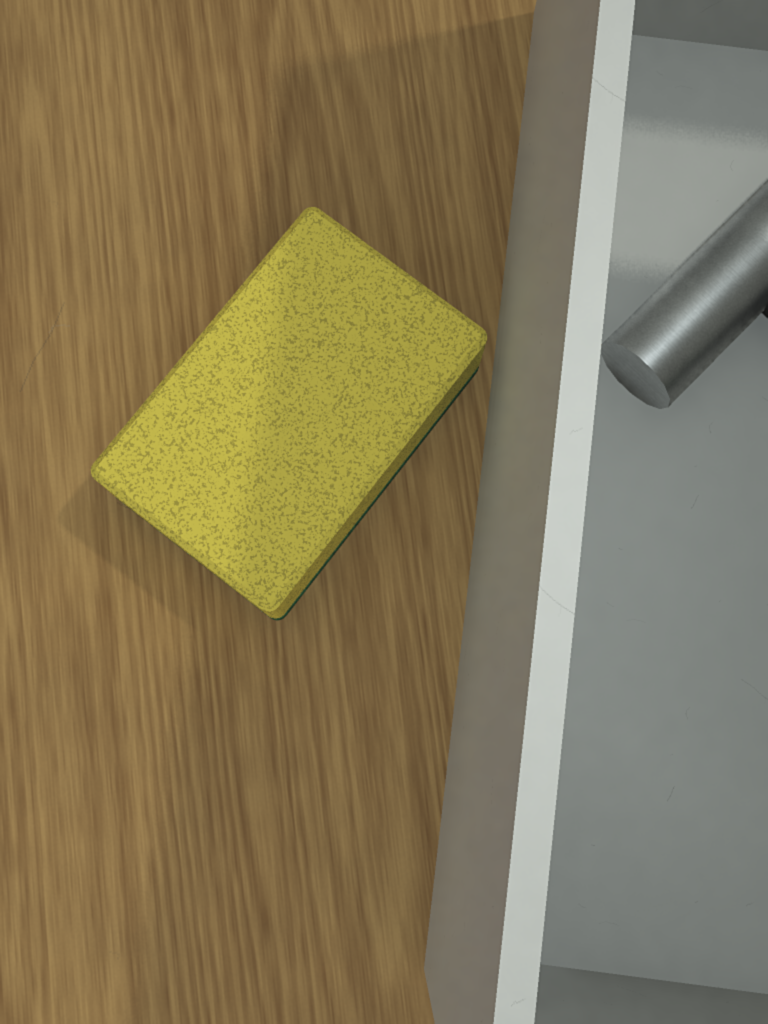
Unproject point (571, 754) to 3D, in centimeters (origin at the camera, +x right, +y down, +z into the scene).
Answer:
(5.4, 7.0, 34.2)

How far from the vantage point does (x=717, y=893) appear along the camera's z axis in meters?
0.336

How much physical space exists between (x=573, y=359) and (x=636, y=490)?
0.570ft

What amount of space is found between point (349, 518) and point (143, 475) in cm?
5.8

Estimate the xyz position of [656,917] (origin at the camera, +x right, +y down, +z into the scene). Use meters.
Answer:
(0.077, 0.115, 0.334)

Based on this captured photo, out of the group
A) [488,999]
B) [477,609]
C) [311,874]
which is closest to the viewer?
[488,999]

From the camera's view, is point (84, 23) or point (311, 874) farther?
point (84, 23)

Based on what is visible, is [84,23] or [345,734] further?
[84,23]

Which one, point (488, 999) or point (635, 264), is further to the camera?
point (635, 264)

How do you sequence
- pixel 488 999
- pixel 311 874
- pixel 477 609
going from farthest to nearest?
pixel 311 874, pixel 477 609, pixel 488 999

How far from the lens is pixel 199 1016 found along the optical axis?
0.332 m

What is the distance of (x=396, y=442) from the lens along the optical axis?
328 millimetres

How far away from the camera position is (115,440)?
0.329 m

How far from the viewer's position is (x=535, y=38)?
1.186 feet

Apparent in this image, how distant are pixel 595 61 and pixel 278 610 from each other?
0.583 ft

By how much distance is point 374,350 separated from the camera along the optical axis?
1.091ft

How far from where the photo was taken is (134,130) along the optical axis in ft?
1.241

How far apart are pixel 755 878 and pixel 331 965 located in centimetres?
12.3

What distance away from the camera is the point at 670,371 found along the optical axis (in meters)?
0.337

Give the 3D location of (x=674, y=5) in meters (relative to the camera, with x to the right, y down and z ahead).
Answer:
(0.090, -0.156, 0.365)

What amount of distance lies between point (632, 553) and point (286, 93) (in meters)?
0.183

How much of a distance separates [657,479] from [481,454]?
2.11 inches

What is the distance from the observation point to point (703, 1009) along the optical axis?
299 millimetres
